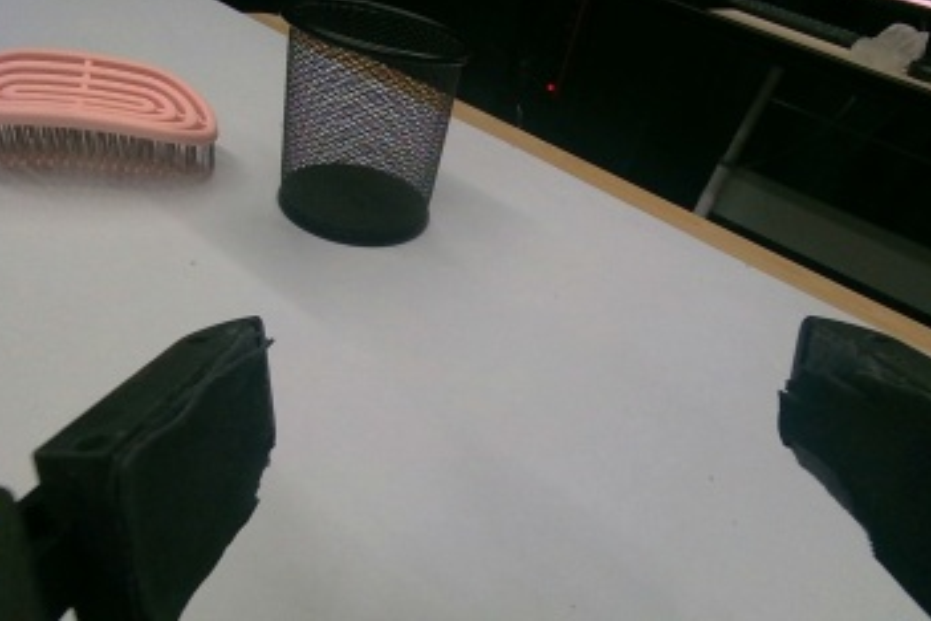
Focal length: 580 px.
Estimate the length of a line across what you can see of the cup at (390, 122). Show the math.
True size: about 7.7 cm
Endpoints: (286, 121), (447, 123)
Size in the image = sqrt((447 - 286)^2 + (123 - 121)^2) = 161 px
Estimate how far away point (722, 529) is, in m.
0.21
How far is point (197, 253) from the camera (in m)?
0.26
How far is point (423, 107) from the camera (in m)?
0.27
